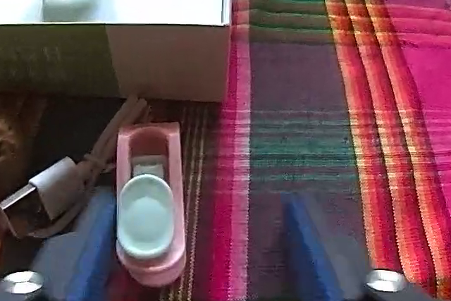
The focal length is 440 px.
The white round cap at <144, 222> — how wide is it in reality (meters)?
0.014
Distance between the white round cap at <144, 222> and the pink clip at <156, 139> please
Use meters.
0.026
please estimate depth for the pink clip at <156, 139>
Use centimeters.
12.2
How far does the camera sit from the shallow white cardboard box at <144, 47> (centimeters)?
13.2
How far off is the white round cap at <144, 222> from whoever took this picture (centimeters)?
10.4
